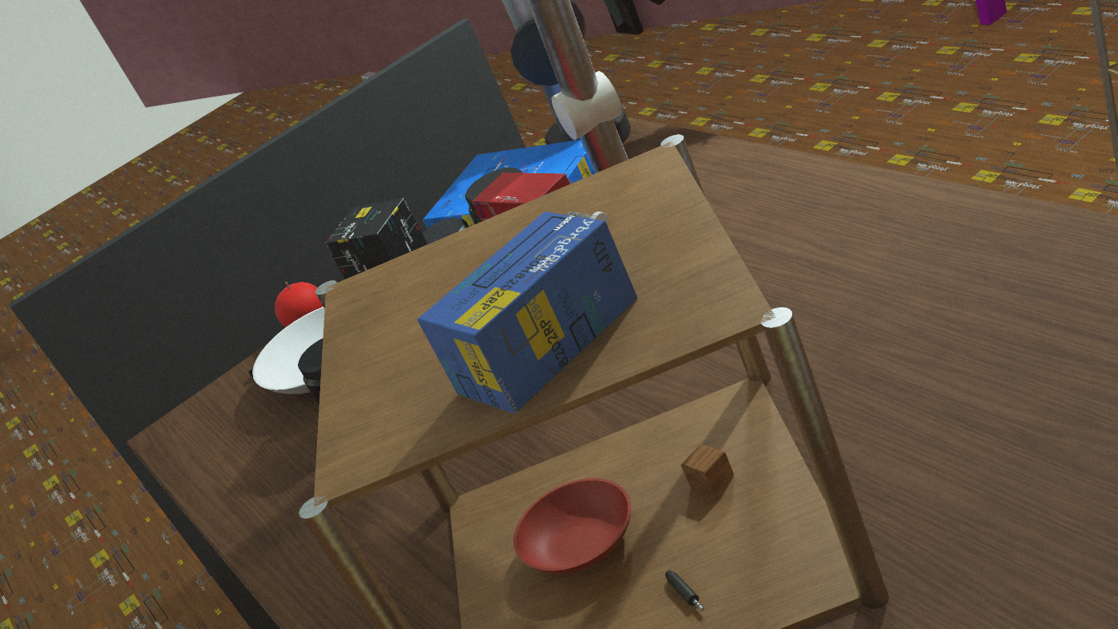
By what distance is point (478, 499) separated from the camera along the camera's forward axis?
1.22 m

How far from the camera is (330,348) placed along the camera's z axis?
1003 millimetres

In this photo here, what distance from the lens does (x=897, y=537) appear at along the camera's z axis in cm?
98.4

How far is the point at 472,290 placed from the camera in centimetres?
84.2

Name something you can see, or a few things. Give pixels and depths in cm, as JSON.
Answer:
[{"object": "bowl", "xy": [572, 526], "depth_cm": 112.6}, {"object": "box", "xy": [529, 310], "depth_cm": 81.9}]

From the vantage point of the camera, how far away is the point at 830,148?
3344 mm

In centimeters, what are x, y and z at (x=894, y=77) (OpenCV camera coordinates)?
(96.9, -68.7, 354.0)

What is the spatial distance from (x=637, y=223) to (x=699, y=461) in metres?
0.24

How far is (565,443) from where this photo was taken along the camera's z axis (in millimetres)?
1250

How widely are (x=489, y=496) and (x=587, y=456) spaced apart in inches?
4.12

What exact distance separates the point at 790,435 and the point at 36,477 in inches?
117.28

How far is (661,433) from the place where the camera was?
1.19 metres

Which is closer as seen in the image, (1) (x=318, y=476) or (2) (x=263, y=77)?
(1) (x=318, y=476)

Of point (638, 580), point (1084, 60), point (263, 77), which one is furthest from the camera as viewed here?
point (263, 77)

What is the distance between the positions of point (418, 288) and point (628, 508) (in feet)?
0.88

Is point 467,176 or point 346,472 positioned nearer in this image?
point 346,472

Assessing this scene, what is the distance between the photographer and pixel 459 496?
48.56 inches

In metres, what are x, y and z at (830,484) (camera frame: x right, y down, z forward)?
(0.193, 0.121, 0.868)
